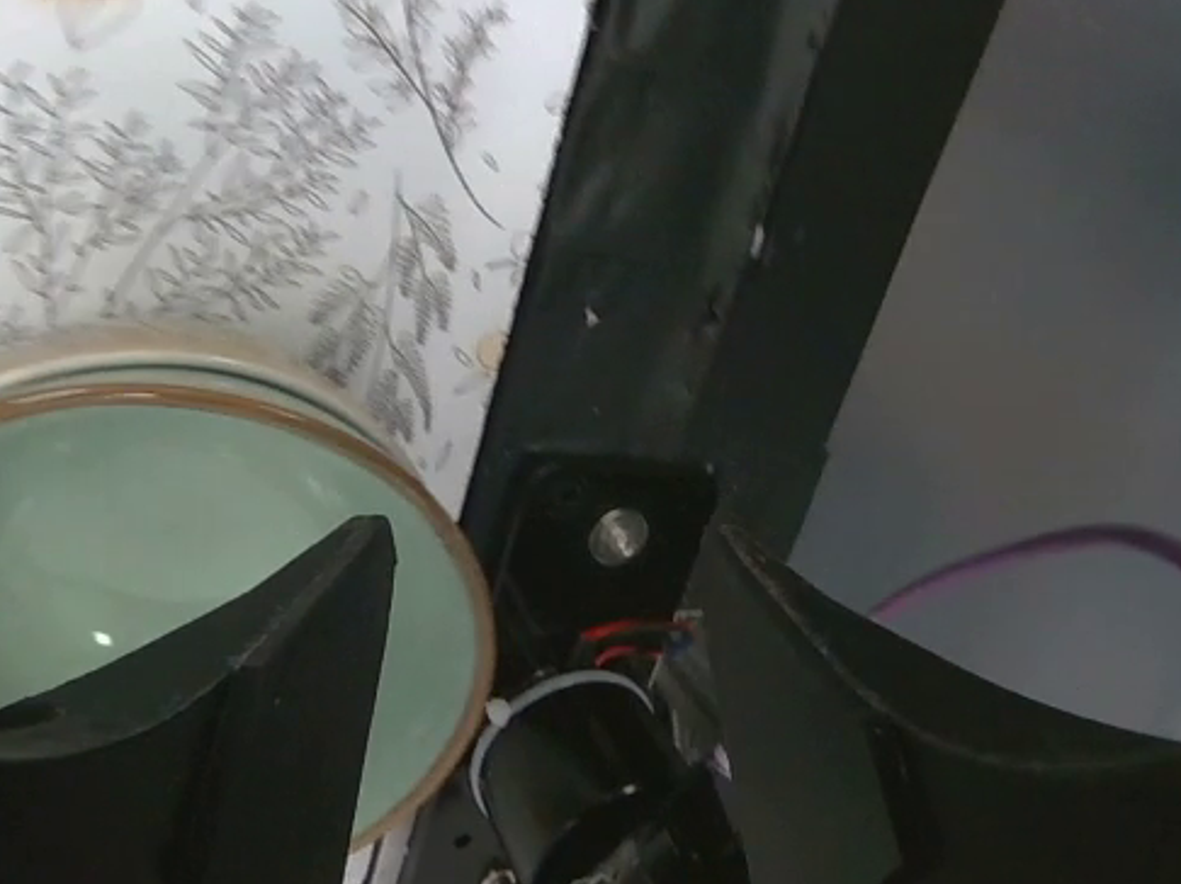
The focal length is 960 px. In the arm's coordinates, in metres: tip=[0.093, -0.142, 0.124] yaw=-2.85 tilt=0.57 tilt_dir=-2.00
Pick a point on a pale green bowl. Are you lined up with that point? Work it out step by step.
Pale green bowl: pixel (40, 533)
Going straight down, the gripper lands at: (380, 321)
Error right in the image ~ -0.084 m
Error up in the image ~ -0.034 m
Image right, in the arm's axes = (cos(yaw), sin(yaw)) = (cos(-2.85), sin(-2.85)) = (-0.958, -0.287)
Image up, in the arm's axes = (-sin(yaw), cos(yaw)) = (0.287, -0.958)
Move = error right * image right + error up * image up = -0.084 * (-0.958, -0.287) + (-0.034) * (0.287, -0.958) = (0.071, 0.057) m
Goal = tip + move = (0.093, -0.142) + (0.071, 0.057) = (0.164, -0.085) m
Distance to move = sqrt(0.071**2 + 0.057**2) = 0.091 m
Lined up (within 0.02 m)? 0.091 >= 0.02, so no
